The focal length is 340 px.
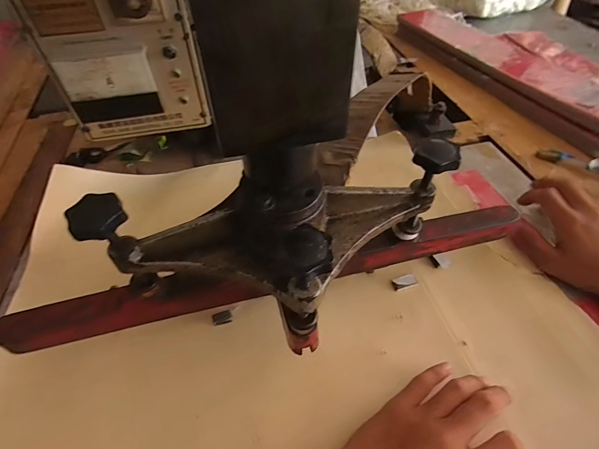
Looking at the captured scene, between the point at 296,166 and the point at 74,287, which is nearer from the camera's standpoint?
the point at 296,166

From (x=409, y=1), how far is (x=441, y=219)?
37.00 inches

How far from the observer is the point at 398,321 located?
1.137 feet

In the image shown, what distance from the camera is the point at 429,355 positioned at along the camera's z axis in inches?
12.74

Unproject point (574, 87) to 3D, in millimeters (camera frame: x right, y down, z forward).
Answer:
(485, -241, 603)

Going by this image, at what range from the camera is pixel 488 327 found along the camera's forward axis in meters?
0.340

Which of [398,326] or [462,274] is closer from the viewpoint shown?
[398,326]

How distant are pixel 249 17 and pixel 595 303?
425 millimetres

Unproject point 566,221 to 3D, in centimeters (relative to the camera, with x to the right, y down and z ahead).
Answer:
(28.7, -0.3, 36.8)

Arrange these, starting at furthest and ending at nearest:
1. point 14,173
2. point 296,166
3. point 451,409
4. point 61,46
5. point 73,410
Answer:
point 14,173 → point 61,46 → point 73,410 → point 451,409 → point 296,166

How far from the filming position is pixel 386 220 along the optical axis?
0.890 feet

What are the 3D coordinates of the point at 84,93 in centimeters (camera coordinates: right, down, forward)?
(-24.2, -14.8, 38.8)

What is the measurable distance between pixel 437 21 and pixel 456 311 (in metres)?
0.758

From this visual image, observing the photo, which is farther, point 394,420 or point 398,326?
point 398,326

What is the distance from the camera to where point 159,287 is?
284 millimetres

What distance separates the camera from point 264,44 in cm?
14.5

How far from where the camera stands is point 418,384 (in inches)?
11.05

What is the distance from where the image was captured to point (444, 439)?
23.5cm

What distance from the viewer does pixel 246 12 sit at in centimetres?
13.6

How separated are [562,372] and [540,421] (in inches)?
2.31

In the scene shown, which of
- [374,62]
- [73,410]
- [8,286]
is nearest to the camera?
[73,410]

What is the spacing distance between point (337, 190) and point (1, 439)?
0.332m

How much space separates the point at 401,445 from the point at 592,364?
0.714 ft
